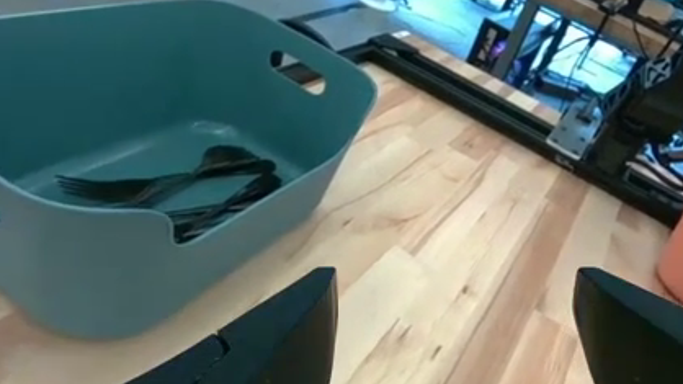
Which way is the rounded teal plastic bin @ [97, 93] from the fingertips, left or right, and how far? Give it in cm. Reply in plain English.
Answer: The off-center distance of the rounded teal plastic bin @ [97, 93] from the gripper centerline is 24.2 centimeters left.
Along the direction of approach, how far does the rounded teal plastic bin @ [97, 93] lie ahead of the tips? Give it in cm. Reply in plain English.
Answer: The along-axis distance from the fingertips to the rounded teal plastic bin @ [97, 93] works out to 29.4 centimeters.
